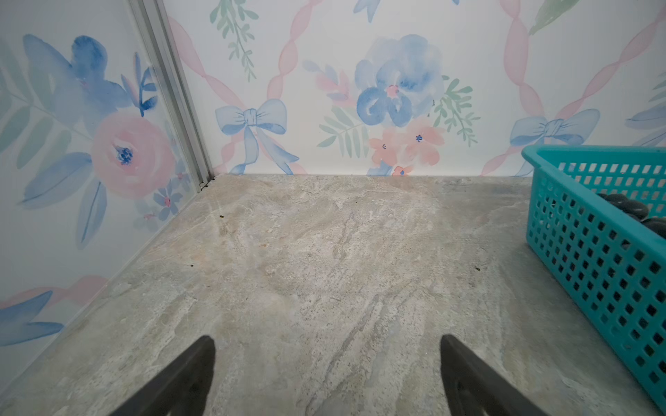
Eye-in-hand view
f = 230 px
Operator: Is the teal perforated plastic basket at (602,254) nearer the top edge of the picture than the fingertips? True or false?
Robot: True
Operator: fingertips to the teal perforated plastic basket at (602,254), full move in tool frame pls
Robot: 21.5 centimetres right / 2.2 centimetres down / 8.6 centimetres forward
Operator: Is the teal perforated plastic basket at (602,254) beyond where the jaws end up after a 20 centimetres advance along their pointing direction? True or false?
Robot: False
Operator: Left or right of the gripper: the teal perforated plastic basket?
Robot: Right
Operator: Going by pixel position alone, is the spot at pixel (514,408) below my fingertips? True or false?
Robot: True
